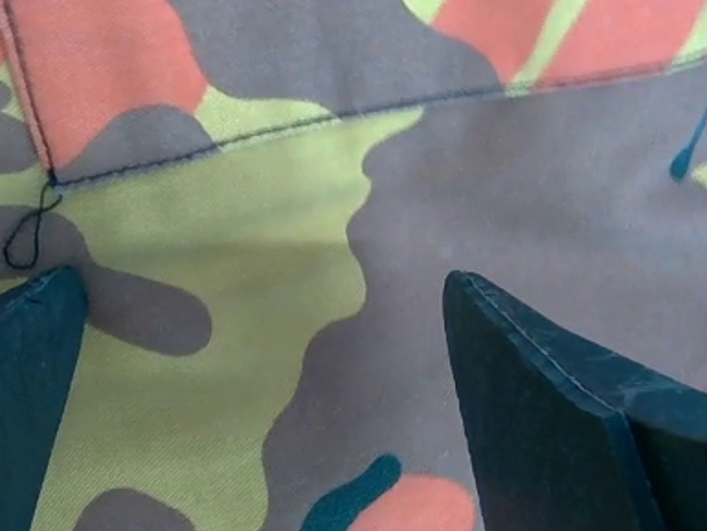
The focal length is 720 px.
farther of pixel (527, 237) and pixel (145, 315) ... pixel (527, 237)
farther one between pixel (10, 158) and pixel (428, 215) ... pixel (428, 215)
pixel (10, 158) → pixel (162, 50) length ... 3.6 cm
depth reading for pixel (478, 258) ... 19.3 cm
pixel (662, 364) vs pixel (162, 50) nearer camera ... pixel (162, 50)
